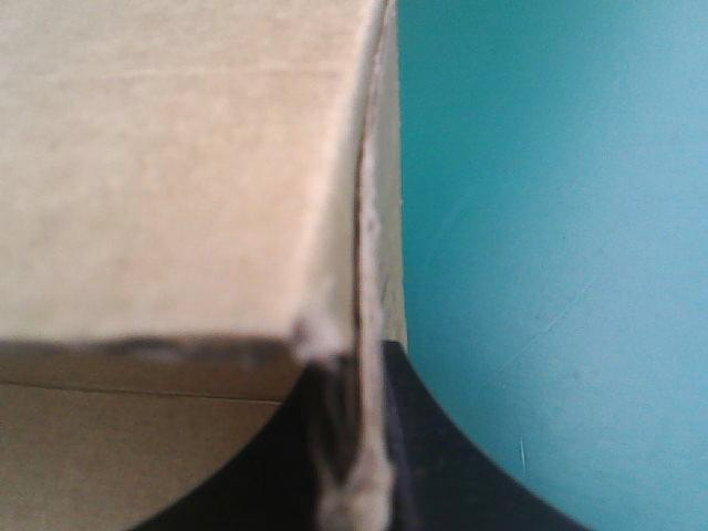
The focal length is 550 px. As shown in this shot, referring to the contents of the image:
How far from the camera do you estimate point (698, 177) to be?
0.749 feet

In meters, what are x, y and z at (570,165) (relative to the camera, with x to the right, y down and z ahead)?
(0.099, -0.034, 0.251)

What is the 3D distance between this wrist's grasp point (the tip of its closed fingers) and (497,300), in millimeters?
130

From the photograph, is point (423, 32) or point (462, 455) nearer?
point (462, 455)

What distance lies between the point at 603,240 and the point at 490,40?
0.129 meters

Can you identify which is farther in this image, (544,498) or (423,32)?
(423,32)

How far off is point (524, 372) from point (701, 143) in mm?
123

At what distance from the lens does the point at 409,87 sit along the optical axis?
0.985 ft

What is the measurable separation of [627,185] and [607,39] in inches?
3.25

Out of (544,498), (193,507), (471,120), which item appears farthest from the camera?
(471,120)

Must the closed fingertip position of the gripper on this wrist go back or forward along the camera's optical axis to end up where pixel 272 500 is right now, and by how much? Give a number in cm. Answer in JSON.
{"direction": "back", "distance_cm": 5.8}

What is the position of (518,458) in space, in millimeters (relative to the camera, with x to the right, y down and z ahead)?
(63, 83, 209)

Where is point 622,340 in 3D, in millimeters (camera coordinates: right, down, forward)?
(105, 39, 214)

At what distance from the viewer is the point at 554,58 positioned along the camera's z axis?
27.8 cm

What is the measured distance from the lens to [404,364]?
0.108 meters

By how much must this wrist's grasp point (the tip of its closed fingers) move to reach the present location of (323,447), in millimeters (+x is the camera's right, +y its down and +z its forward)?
(-6, -2, -43)

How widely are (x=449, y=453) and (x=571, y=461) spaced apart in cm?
15.1

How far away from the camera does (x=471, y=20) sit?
30.6 cm

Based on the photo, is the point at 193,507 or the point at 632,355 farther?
the point at 632,355

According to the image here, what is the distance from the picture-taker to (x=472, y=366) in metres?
0.228

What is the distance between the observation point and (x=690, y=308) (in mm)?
210

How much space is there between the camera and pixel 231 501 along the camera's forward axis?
0.210 ft

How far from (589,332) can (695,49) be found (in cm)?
14.4

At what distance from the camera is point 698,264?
0.215 metres

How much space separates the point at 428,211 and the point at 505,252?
4.2 cm

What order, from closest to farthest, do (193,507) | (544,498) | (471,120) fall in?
(193,507) → (544,498) → (471,120)

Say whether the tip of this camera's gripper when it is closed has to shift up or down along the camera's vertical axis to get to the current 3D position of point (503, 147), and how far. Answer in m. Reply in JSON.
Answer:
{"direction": "up", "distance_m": 0.077}
